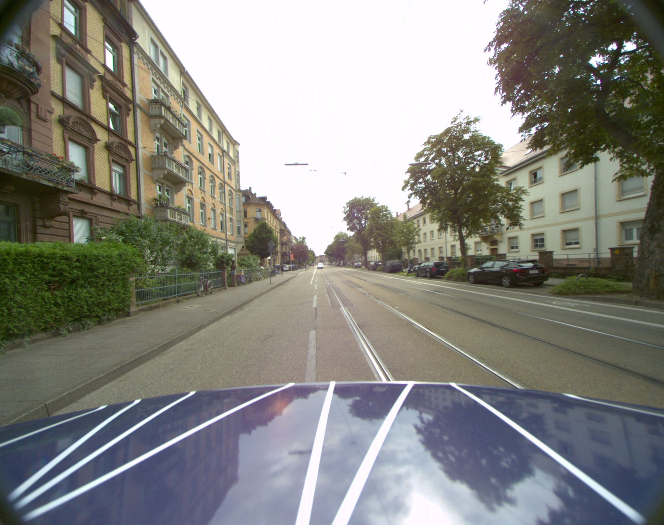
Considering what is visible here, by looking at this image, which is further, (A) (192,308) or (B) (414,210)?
(B) (414,210)

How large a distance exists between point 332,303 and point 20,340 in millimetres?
7863

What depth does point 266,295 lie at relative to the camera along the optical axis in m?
13.9

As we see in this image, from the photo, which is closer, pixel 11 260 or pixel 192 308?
pixel 11 260

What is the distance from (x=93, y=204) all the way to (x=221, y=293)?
26.0 feet

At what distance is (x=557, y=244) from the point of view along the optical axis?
1980 cm

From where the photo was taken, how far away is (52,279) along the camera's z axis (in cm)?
505

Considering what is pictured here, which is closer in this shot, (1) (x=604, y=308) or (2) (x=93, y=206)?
(1) (x=604, y=308)

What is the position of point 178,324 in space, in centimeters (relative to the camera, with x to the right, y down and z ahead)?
(-448, 172, 676)

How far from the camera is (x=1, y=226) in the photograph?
923 centimetres

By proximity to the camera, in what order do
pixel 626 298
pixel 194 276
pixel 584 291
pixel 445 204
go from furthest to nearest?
pixel 445 204 → pixel 194 276 → pixel 584 291 → pixel 626 298

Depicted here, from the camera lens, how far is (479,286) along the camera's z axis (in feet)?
44.5

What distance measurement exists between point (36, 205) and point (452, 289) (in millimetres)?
19255

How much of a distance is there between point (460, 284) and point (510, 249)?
1449 cm

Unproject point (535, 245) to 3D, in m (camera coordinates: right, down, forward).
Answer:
(18.95, -1.84, 21.91)

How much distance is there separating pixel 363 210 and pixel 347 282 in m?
28.8

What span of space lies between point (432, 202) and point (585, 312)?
1435cm

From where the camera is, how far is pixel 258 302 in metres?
11.1

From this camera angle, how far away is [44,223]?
1003 centimetres

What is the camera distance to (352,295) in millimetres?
10936

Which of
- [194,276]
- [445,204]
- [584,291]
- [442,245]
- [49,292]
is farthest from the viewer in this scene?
[442,245]

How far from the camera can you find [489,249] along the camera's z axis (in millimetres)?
27538

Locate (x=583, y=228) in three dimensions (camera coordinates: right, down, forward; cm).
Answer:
(1903, -280, 1771)
